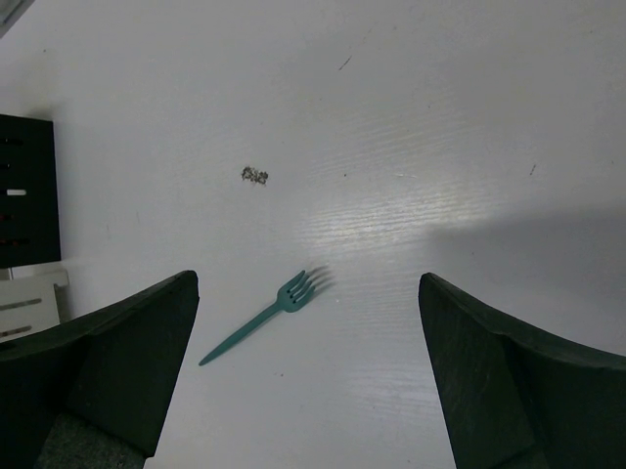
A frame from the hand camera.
The Euclidean distance from the table at (x=450, y=137) to the thin teal fork at (x=256, y=324) measures 21.3cm.
Measured from the camera, the table at (x=450, y=137) is 23.4cm away.
From the camera, the thin teal fork at (x=256, y=324) is more distant than the point at (x=468, y=381) by 22.8cm.
The point at (x=332, y=200) sits 28.3cm from the camera.
Along the optical axis, the point at (x=299, y=207) is offset behind the point at (x=493, y=358) by 21.5cm.
Between the point at (x=176, y=18) and the point at (x=434, y=139), the lens is nearest to the point at (x=434, y=139).
